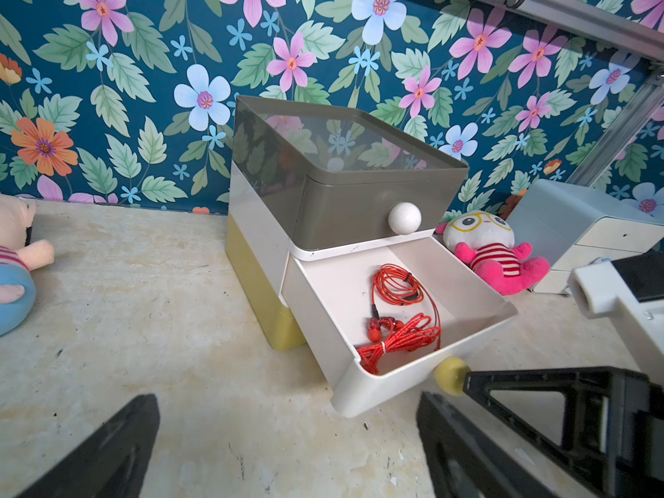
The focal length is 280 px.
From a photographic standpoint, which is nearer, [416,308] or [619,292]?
[619,292]

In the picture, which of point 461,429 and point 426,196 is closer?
point 461,429

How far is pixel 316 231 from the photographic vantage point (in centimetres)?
23.9

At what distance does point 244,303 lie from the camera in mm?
364

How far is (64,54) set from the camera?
13.43 inches

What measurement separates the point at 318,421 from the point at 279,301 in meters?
0.12

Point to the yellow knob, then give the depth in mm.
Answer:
[450, 376], 241 mm

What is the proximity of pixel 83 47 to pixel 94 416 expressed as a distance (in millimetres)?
447

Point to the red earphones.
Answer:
[398, 318]

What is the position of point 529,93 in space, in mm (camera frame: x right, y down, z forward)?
(377, -284, 605)

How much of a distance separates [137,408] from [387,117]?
22.26 inches

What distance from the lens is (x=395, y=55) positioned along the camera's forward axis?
1.600 feet

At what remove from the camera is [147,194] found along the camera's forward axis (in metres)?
0.47

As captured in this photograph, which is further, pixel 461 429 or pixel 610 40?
pixel 610 40

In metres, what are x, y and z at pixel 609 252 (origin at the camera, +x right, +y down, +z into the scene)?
(0.482, 0.006, 0.568)

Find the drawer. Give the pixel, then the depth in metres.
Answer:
(382, 389), 0.211 metres

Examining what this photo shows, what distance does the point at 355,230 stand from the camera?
26.3cm

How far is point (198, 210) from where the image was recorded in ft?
1.70

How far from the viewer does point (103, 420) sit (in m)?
0.22

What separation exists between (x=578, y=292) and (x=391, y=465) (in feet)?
0.69
